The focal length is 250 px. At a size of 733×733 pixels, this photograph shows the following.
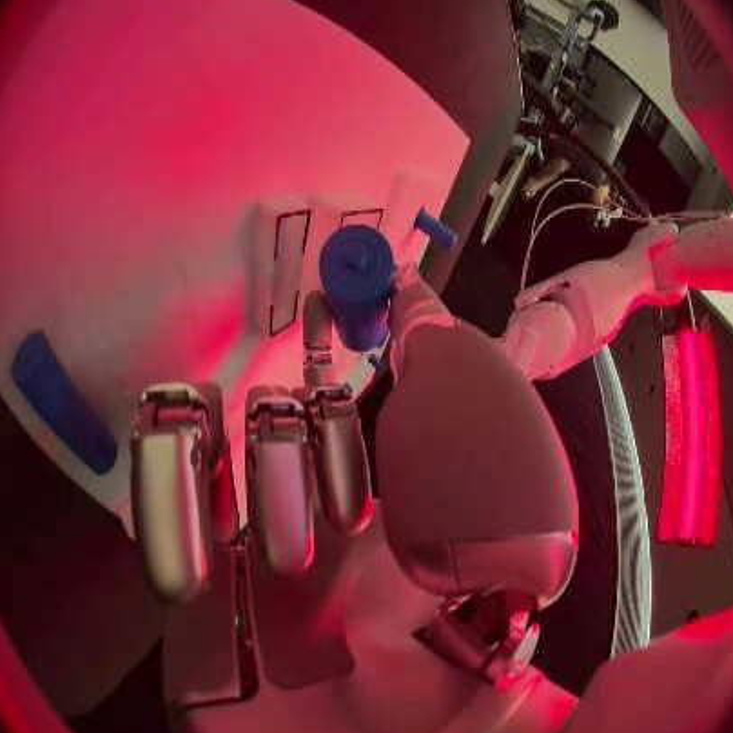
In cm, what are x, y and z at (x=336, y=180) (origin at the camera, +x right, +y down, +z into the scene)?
(-1.7, -8.3, 12.1)

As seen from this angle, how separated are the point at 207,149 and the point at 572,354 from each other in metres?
0.418

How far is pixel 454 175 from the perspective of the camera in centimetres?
26.0

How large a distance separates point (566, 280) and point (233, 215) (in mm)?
413

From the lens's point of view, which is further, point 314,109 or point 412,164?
point 412,164

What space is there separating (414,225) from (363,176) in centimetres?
10.2

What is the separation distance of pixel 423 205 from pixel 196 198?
223 millimetres

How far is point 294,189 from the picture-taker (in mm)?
103

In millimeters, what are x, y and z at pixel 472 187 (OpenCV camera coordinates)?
(189, -256, 367)

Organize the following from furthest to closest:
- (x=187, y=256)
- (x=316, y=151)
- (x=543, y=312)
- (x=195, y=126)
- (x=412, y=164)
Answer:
1. (x=543, y=312)
2. (x=412, y=164)
3. (x=316, y=151)
4. (x=187, y=256)
5. (x=195, y=126)

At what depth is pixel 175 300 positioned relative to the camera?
0.080 metres

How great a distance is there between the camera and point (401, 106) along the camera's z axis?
0.122 meters

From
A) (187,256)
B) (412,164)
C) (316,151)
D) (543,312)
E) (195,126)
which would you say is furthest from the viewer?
(543,312)

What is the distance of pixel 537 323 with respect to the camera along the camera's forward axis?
28.1cm

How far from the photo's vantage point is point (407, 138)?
14.7 cm

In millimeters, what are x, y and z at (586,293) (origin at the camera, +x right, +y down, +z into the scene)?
(320, -84, 262)

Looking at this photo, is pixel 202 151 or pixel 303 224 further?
pixel 303 224

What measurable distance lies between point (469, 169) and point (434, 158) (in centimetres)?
15.6

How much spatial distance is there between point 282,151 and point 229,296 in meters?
0.059

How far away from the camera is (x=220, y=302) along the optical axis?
4.01 inches

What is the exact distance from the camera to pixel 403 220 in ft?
0.694

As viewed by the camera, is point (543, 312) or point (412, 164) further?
point (543, 312)

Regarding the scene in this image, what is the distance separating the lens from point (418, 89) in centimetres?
12.3
